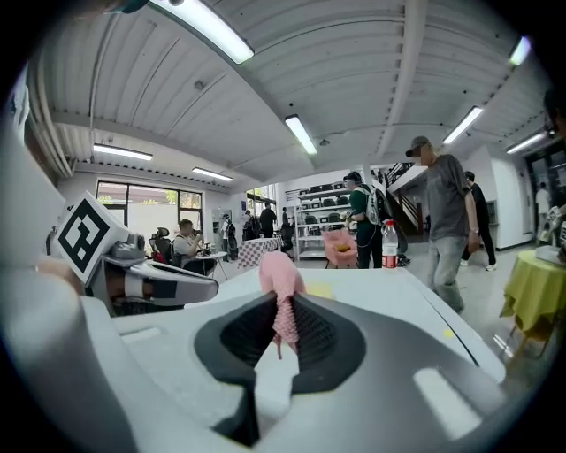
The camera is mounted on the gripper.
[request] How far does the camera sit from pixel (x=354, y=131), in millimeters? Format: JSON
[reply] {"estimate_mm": 2313}
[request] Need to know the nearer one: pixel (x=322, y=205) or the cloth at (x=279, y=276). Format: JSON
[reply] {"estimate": "cloth at (x=279, y=276)"}
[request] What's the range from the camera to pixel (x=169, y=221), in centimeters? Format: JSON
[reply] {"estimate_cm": 355}
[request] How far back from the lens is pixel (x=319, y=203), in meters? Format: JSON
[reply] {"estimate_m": 3.79}
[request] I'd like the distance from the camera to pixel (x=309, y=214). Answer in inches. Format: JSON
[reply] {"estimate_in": 156}
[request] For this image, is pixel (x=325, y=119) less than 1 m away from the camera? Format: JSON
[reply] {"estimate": false}
